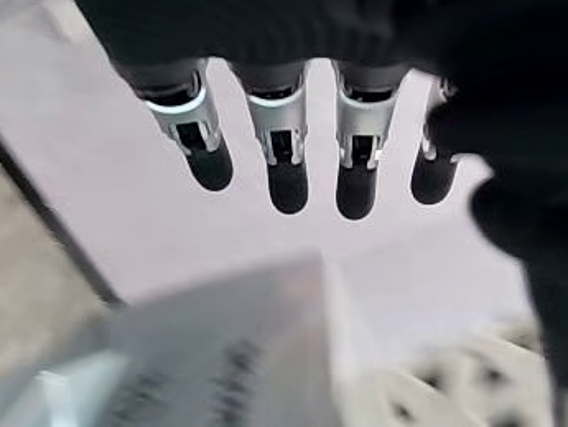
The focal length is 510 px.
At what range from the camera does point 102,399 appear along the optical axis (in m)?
0.14

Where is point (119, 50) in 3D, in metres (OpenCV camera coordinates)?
(-0.024, -0.024, 0.083)

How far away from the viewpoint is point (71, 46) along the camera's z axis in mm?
1117

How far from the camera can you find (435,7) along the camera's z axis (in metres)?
0.05

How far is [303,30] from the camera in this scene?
7.1 centimetres

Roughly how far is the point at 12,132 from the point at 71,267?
0.34m

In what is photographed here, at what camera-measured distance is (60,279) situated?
1294mm

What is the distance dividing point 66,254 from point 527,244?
1.42 m

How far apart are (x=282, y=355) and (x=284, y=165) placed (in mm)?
59

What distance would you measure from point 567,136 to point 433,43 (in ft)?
0.06

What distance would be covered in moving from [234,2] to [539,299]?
0.06 meters

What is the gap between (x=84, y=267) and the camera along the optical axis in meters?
1.38

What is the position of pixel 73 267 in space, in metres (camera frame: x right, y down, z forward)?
(-0.530, 0.143, 1.361)

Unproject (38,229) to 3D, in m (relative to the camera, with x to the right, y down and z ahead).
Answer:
(-0.576, 0.045, 1.289)

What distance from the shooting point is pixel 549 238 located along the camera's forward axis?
0.189 ft

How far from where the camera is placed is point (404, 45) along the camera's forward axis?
0.06 m

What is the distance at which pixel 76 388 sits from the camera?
155 mm

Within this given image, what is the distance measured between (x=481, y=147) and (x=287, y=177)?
0.360 feet
